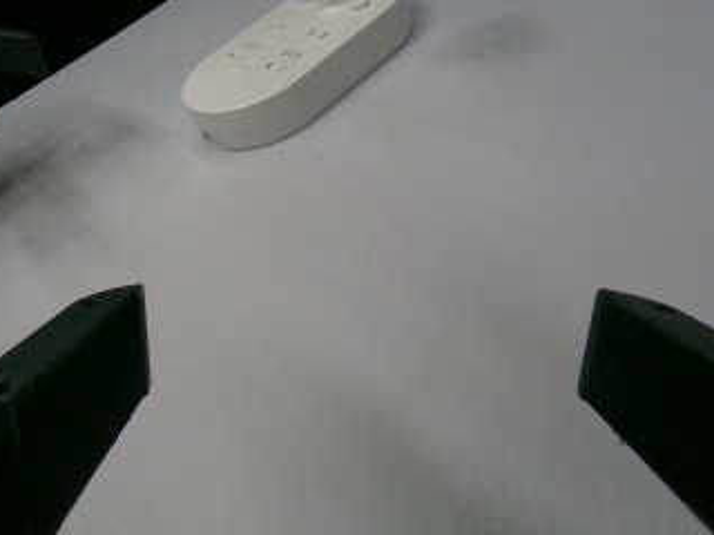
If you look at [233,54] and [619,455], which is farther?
[233,54]

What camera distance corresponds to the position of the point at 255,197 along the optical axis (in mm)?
274

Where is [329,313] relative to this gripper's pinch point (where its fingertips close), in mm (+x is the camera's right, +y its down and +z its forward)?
(-11, 13, 99)

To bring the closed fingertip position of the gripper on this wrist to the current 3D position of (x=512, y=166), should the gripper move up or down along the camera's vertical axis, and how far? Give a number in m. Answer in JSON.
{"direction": "up", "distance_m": 0.055}

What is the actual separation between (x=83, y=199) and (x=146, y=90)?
0.134 metres

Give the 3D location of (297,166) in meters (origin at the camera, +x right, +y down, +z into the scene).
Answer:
(-0.035, -0.059, 0.282)

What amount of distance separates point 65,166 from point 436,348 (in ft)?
1.072

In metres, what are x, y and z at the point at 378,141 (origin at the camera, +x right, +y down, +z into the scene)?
(0.011, -0.072, 0.277)

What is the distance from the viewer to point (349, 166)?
270 millimetres

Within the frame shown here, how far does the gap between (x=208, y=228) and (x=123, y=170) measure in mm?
115

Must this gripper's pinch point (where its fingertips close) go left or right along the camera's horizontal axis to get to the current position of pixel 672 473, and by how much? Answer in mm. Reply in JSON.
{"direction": "right", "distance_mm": 50}

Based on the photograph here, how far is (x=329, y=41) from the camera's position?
303mm

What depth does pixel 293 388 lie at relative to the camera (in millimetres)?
193

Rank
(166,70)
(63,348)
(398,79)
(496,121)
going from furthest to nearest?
(166,70), (398,79), (496,121), (63,348)

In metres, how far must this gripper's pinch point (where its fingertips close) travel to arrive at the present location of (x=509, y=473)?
0.087

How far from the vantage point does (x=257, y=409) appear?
0.191m

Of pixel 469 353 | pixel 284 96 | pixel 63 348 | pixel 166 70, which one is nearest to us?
pixel 63 348

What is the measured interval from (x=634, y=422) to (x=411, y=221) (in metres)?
0.155

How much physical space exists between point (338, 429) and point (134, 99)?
352mm

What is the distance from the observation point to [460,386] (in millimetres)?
177

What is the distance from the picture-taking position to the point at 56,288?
0.269 m

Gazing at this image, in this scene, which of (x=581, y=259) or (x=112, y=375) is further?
(x=581, y=259)

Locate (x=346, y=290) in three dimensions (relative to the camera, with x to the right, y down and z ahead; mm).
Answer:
(-5, 10, 216)

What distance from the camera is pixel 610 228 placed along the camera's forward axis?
20.3cm

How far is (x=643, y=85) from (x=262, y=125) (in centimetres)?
20.2

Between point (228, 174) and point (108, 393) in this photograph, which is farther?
point (228, 174)

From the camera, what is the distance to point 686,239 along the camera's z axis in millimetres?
192
